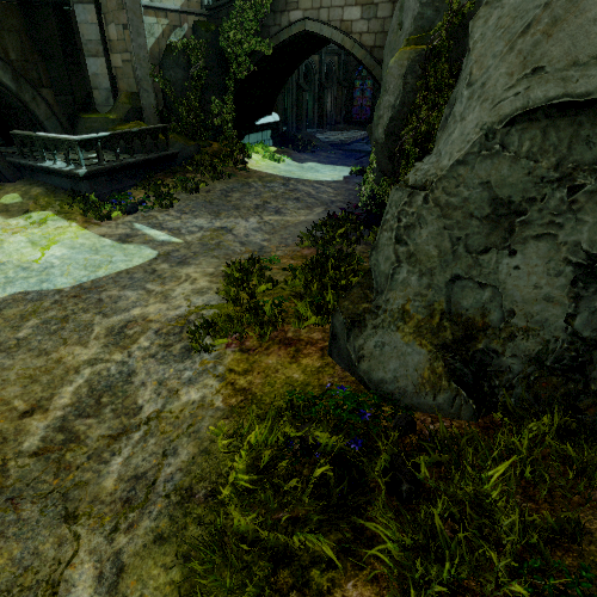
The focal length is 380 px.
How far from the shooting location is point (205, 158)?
14.8 metres

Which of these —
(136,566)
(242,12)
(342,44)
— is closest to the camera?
(136,566)

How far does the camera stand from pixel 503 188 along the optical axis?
405 cm

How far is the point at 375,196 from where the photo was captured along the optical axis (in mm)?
11819

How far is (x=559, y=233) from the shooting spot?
3855 millimetres

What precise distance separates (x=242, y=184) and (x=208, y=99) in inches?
183

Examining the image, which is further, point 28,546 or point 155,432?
point 155,432

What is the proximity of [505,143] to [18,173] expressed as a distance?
49.3ft

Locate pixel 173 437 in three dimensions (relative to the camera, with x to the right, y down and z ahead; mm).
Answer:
(-1552, 1699, 4702)

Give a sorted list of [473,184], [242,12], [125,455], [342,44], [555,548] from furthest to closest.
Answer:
[242,12] > [342,44] > [125,455] > [473,184] > [555,548]

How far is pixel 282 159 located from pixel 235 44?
492 centimetres

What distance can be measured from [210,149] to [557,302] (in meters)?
14.3

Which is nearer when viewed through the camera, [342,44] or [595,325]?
[595,325]

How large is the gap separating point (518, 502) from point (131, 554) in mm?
3375

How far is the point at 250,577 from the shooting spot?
3.18 metres

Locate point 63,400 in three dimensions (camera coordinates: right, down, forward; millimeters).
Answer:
(-3333, 1434, 5276)

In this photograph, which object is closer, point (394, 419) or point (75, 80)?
point (394, 419)

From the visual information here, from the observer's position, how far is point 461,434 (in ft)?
12.0

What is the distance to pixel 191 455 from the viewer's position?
441cm

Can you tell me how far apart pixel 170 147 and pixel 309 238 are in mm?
7536

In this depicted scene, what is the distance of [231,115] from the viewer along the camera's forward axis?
1613 centimetres

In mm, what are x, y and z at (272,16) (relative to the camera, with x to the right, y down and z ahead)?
(-1013, -10789, 13988)

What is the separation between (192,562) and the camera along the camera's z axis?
10.6 ft
